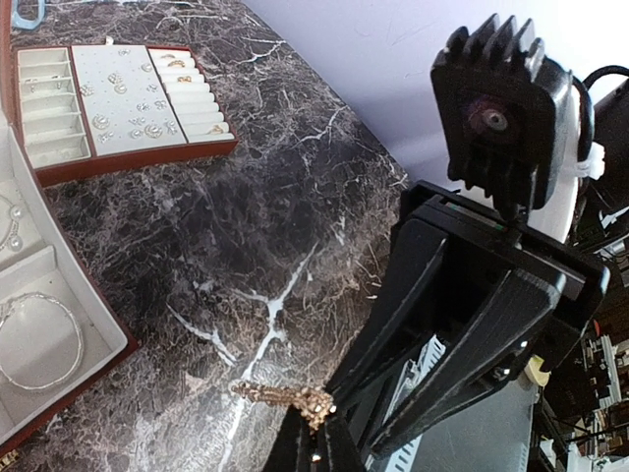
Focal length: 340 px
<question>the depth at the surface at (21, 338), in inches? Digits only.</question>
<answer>6.2</answer>
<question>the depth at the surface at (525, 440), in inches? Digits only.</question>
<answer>19.2</answer>
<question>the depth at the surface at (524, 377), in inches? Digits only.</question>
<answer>23.0</answer>
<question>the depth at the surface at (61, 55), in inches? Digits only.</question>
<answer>9.3</answer>
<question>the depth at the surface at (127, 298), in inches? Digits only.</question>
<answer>8.8</answer>
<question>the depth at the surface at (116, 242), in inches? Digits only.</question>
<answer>9.3</answer>
